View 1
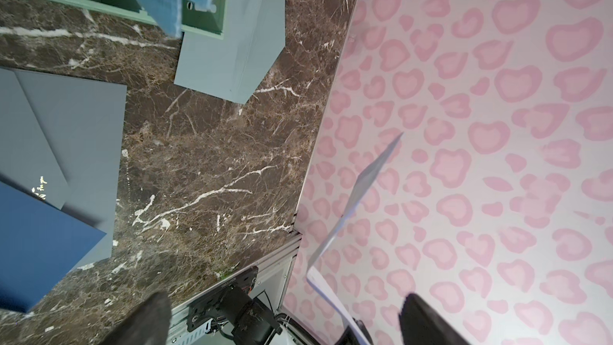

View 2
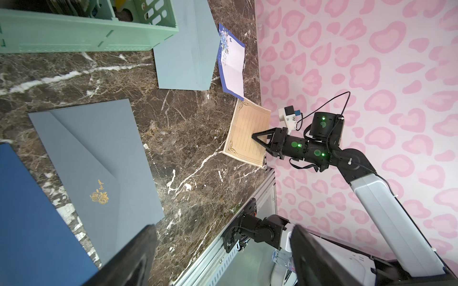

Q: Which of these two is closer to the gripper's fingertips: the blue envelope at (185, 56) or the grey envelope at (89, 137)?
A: the grey envelope
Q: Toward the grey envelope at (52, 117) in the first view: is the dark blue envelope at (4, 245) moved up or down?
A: up
